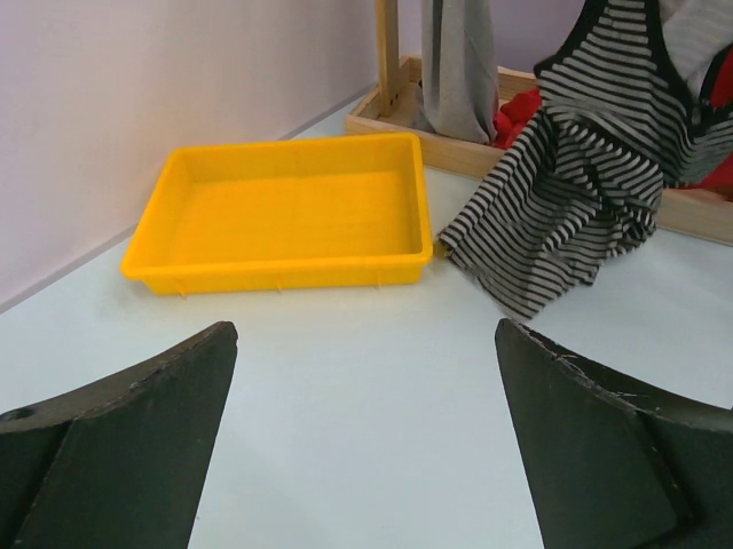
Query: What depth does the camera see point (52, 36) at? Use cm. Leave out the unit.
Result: 49.9
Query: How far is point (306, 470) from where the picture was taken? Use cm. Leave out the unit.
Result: 42.9
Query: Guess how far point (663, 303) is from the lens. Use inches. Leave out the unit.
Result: 20.5
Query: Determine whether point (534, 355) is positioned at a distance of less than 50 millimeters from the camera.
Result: Nope.
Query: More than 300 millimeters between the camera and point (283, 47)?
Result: Yep.
